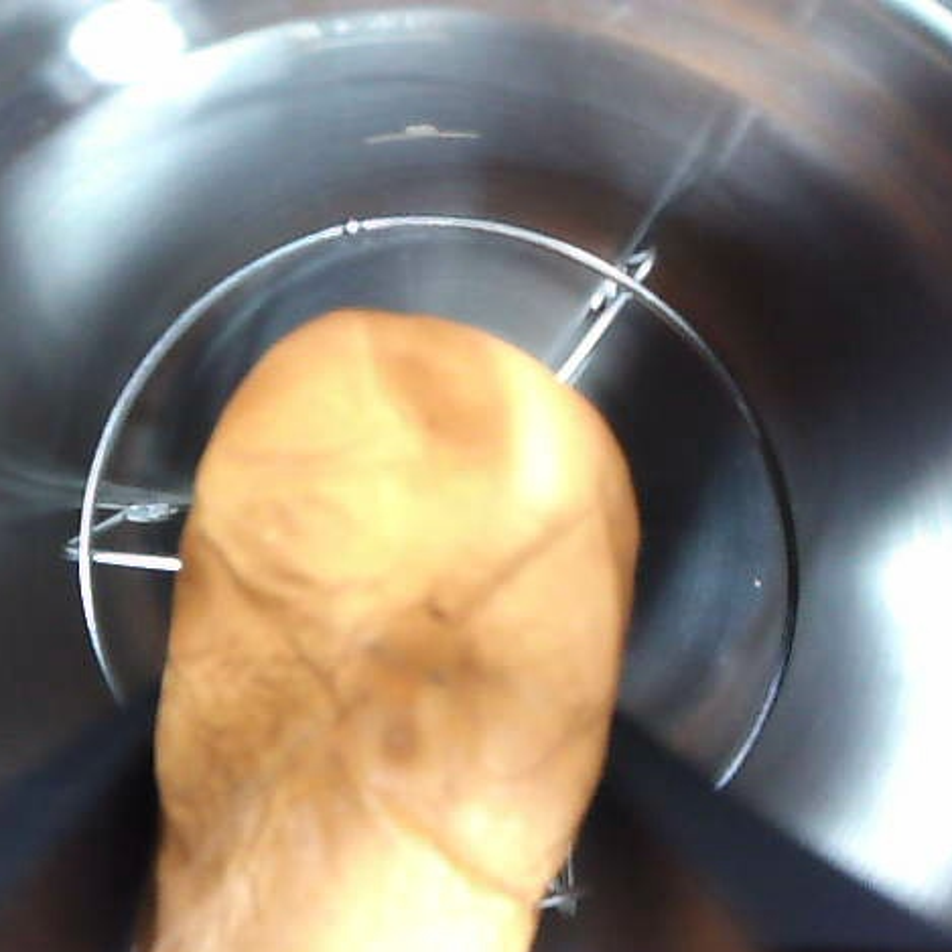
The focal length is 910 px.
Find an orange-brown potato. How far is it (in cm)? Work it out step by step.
Pixel: (404, 670)
Opposite edges: (171, 630), (615, 692)
Apparent span = √((615 - 171)² + (692 - 630)²) = 448 px
Real span ≈ 4.7 cm
Distance = focal length · real span / apparent span = 910 · 4.7 / 448 = 9.5 cm
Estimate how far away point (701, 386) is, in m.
0.167
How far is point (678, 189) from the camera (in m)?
0.147
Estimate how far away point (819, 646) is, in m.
0.159
